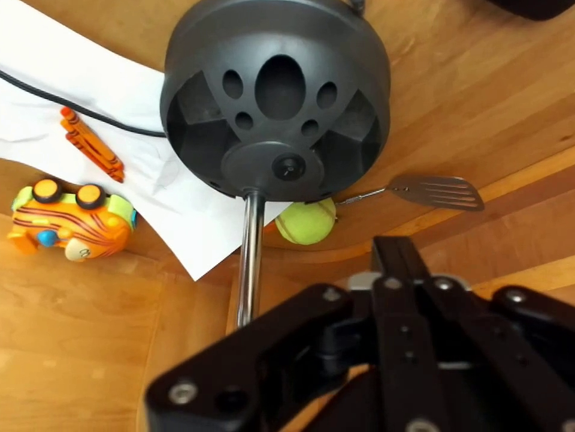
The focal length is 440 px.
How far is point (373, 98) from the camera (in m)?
0.282
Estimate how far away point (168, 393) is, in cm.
8.4
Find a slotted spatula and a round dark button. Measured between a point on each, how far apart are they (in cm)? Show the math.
Slotted spatula: pixel (442, 192), depth ≈ 44.1 cm
Round dark button: pixel (287, 167), depth ≈ 28.4 cm
Difference across the image ≈ 14.7 cm
Depth difference = 44.1 − 28.4 = 15.7 cm
Straight-line distance = √(difference across the image² + depth difference²) = √(14.7² + 15.7²) = 21.5 cm
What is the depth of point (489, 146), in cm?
40.6
